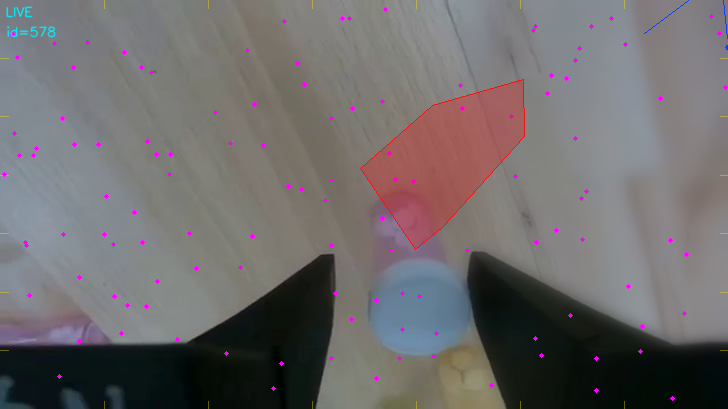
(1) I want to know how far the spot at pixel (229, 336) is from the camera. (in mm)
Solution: 60
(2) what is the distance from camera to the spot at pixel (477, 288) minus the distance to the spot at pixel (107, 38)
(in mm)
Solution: -28
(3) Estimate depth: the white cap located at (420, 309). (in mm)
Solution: 97
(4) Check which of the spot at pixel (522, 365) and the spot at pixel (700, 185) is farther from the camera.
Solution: spot at pixel (700, 185)
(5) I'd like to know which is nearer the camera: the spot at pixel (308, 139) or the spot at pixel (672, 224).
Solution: spot at pixel (308, 139)
